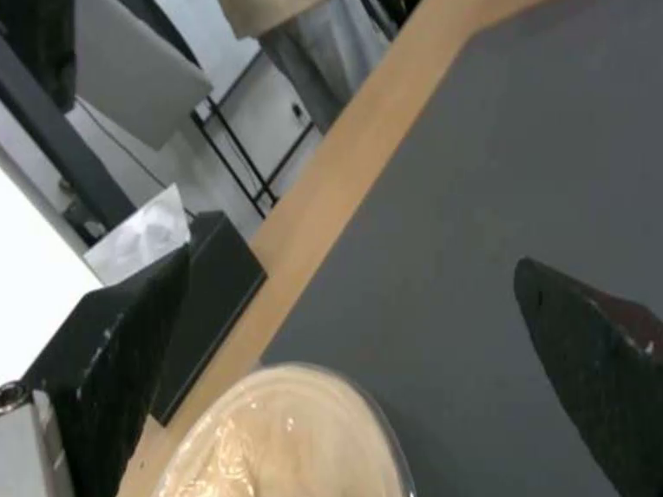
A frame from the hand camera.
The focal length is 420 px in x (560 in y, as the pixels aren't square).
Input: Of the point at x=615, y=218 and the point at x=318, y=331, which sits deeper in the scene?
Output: The point at x=318, y=331 is farther.
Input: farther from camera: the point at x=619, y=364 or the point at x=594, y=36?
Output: The point at x=594, y=36 is the more distant one.
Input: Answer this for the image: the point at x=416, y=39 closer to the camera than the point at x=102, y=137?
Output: Yes.
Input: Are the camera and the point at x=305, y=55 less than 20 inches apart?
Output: No.
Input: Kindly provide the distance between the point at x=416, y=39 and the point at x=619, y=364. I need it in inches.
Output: My estimate is 29.7 inches.
